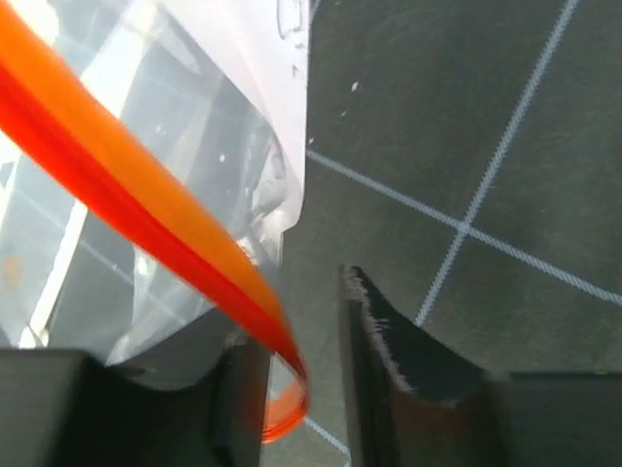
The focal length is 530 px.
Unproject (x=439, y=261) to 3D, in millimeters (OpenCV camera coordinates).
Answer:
(50, 11, 206)

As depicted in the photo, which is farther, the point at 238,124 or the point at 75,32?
the point at 75,32

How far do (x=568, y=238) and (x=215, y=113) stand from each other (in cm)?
16.9

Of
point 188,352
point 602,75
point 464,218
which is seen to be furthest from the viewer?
point 464,218

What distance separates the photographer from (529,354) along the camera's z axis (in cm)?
18.9

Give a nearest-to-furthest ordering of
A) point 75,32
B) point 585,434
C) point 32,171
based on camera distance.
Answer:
point 585,434 → point 75,32 → point 32,171

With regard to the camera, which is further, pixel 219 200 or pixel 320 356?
pixel 219 200

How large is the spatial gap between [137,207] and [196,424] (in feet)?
0.102

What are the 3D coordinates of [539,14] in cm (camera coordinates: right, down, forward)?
(8.3, -7.9, 18.6)

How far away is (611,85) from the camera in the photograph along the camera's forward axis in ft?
0.572

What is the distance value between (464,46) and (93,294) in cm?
24.5

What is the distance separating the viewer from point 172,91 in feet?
0.893

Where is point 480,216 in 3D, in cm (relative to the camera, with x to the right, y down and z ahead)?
(6.4, -0.6, 19.7)

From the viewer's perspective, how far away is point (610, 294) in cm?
17.5

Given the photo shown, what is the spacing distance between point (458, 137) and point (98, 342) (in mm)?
235

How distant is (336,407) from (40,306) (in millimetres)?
215

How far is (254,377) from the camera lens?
97 millimetres

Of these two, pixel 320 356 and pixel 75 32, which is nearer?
pixel 320 356

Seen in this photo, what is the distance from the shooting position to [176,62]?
27.2 centimetres

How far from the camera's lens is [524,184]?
18.9 cm

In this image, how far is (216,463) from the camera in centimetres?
6.7

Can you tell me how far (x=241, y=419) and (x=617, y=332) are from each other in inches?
5.77

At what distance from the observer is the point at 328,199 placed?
23.2 centimetres
